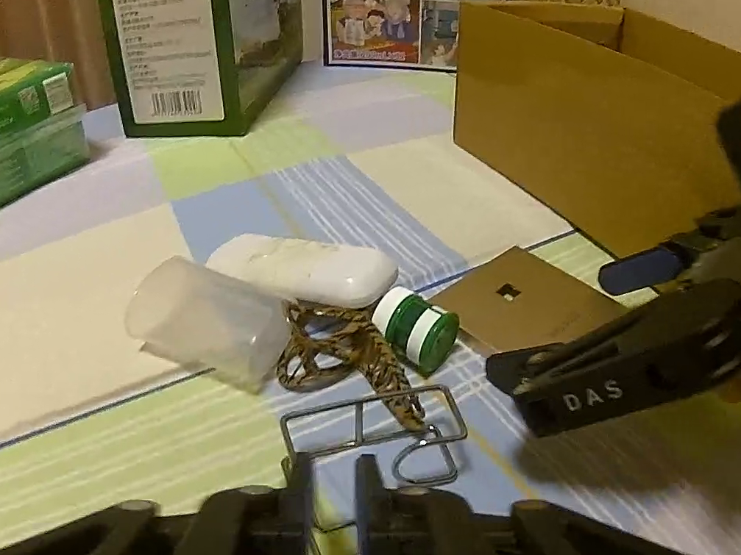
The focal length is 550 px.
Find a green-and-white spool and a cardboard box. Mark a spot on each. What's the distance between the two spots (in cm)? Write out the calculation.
Green-and-white spool: at (417, 326), depth ≈ 24.5 cm
Cardboard box: at (201, 1), depth ≈ 38.5 cm
Gap across the image ≈ 30.7 cm
Depth gap = 38.5 − 24.5 = 14.0 cm
Distance = √(gap across the image² + depth gap²) = √(30.7² + 14.0²) = 33.7 cm
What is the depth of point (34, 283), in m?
0.320
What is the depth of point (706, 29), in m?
0.686
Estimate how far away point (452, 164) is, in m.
0.424
